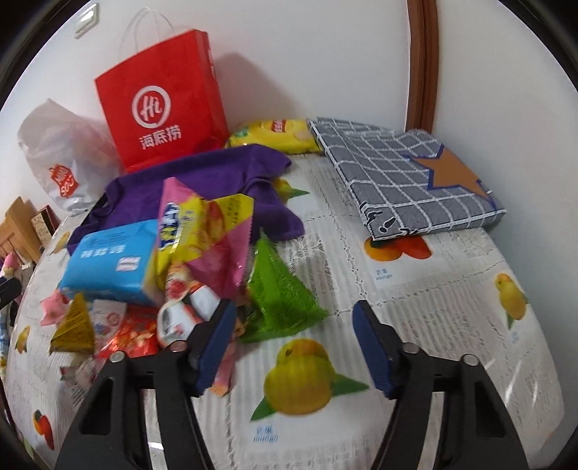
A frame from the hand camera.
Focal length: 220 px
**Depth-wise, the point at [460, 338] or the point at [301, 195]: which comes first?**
The point at [460, 338], I think.

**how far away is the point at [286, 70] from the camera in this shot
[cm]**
That's 36.9 cm.

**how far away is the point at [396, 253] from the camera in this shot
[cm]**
Roughly 21.3 cm.

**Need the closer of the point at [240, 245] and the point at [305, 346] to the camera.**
Pretty sure it's the point at [305, 346].

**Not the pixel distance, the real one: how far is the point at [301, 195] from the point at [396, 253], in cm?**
Around 14.4 cm, point to point.

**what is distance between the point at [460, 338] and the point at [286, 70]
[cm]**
Straight line: 53.7 cm.

